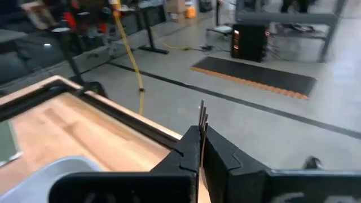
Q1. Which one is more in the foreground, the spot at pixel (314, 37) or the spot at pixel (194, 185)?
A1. The spot at pixel (194, 185)

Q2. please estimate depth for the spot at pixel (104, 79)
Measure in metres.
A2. 2.55 meters

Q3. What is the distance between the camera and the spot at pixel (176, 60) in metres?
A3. 2.81 meters

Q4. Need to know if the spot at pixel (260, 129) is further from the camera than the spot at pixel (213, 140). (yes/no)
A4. Yes

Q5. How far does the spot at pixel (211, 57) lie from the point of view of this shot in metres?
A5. 2.79 meters

